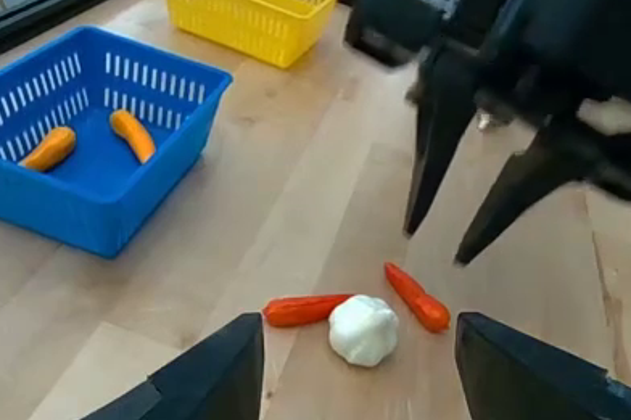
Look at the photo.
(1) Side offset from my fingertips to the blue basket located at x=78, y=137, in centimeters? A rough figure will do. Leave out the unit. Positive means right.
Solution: -17
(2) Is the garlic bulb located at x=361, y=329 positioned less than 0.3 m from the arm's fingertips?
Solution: Yep
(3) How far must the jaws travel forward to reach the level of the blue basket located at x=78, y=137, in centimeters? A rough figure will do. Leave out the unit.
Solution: 26
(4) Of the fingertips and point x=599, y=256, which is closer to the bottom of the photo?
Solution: The fingertips
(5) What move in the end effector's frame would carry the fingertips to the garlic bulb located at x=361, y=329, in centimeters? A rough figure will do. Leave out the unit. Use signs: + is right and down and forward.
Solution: [1, 7, 14]
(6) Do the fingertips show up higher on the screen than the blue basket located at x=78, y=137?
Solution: Nope
